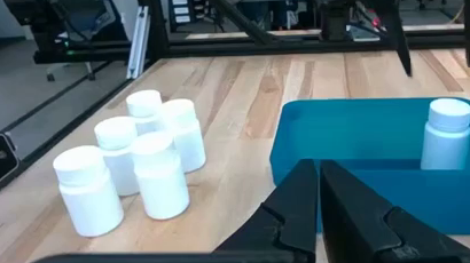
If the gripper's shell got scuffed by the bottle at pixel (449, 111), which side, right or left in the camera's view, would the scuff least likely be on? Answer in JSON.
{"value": "left"}
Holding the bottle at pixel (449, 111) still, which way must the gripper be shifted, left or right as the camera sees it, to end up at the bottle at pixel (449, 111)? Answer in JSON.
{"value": "right"}
